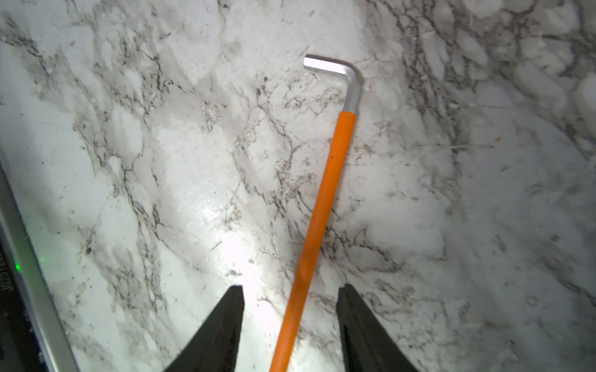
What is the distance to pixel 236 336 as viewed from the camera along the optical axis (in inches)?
3.39

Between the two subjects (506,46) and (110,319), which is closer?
(506,46)

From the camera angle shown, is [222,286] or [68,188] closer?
[222,286]

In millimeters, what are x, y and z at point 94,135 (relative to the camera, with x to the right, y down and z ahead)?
(-159, -36, 169)

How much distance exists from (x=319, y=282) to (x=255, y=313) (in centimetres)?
4.7

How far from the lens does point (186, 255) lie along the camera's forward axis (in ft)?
0.49

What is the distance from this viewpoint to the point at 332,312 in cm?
13.1

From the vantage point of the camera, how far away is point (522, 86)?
0.13 meters

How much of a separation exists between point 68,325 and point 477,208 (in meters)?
0.29

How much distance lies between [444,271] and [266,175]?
4.82 inches

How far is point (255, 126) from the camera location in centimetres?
14.9

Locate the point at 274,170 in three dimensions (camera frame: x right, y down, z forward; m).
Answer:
(-0.012, -0.008, 0.144)

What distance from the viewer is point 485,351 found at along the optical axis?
117 millimetres

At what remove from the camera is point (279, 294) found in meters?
0.14

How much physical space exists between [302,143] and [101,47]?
189 millimetres

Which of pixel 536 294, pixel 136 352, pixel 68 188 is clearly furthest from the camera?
pixel 68 188

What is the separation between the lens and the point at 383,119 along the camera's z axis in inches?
5.36
